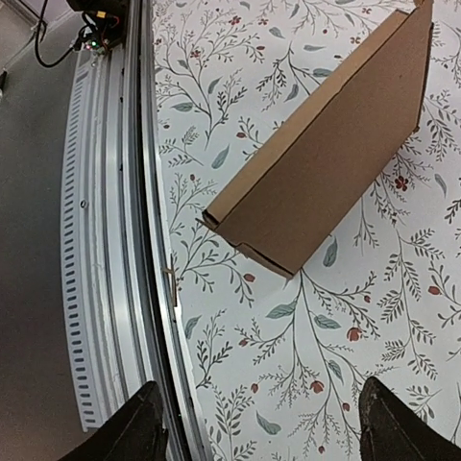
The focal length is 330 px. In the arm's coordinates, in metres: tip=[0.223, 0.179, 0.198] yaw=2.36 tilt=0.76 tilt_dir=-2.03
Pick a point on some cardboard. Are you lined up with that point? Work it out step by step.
Cardboard: pixel (295, 191)
Going straight down, the gripper lands at: (324, 346)
Error right in the image ≈ 0.001 m
Error up in the image ≈ 0.097 m
Image right, in the arm's axes = (cos(yaw), sin(yaw)) = (cos(2.36), sin(2.36)) = (-0.710, 0.704)
Image up, in the arm's axes = (-sin(yaw), cos(yaw)) = (-0.704, -0.710)
Move = error right · image right + error up · image up = 0.001 · (-0.710, 0.704) + 0.097 · (-0.704, -0.710) = (-0.069, -0.068) m
Goal = tip + move = (0.223, 0.179) + (-0.069, -0.068) = (0.154, 0.111) m
Length of the move = √((-0.069)² + (-0.068)²) = 0.097 m
Lined up (within 0.02 m)? 0.097 ≥ 0.02, so no
